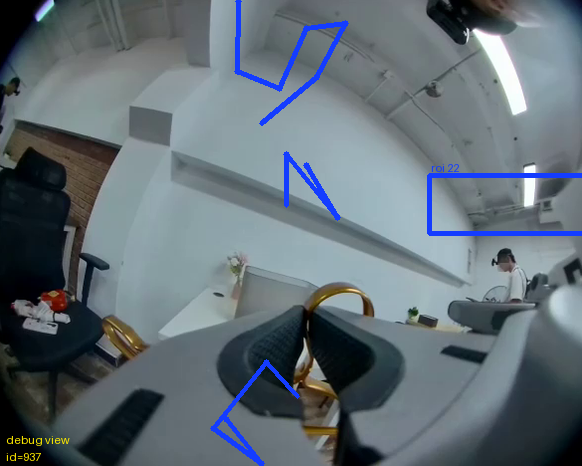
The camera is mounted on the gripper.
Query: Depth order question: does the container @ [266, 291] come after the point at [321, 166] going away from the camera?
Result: No.
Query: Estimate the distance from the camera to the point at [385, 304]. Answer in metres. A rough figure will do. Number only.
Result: 1.27
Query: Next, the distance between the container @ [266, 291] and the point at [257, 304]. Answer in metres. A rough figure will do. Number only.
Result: 0.06
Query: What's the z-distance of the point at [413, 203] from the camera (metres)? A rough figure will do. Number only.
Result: 1.34
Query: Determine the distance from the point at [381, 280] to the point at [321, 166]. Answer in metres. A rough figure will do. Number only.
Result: 1.19
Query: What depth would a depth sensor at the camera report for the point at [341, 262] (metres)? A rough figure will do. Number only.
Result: 1.16
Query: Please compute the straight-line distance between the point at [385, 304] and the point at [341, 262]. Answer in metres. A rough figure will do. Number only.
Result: 0.74
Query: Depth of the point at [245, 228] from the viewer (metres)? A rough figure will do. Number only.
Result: 0.98
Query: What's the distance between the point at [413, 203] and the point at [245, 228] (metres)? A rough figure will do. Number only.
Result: 1.72
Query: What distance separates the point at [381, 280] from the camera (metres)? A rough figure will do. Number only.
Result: 1.28
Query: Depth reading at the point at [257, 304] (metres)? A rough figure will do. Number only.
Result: 0.54
